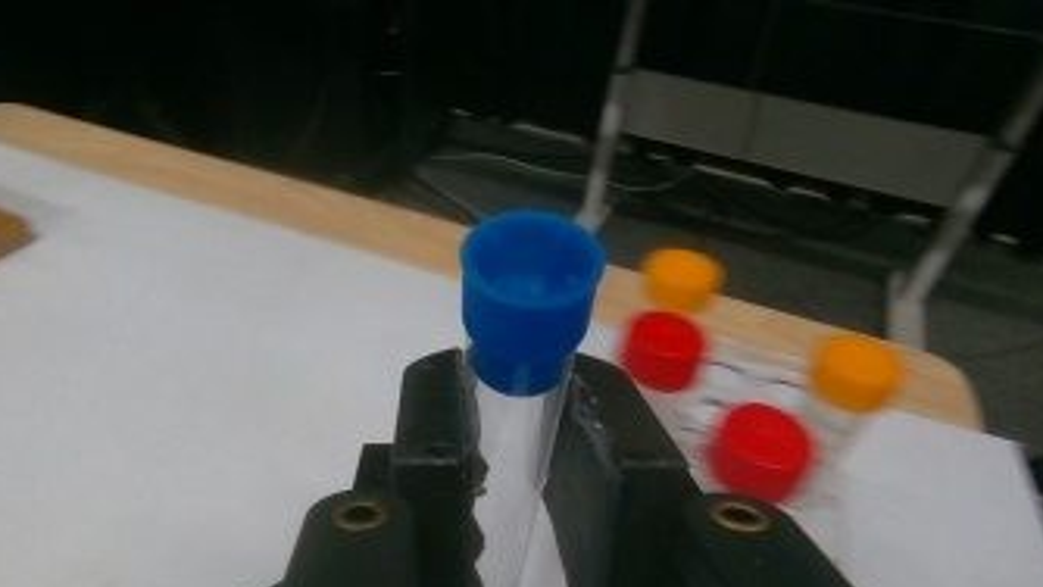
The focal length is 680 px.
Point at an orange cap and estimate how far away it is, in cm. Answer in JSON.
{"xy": [685, 273], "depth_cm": 19.9}
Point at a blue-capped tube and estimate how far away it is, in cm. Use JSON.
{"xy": [532, 257], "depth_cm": 6.7}
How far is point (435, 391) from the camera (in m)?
0.086
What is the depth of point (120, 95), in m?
1.496
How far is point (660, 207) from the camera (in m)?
1.875
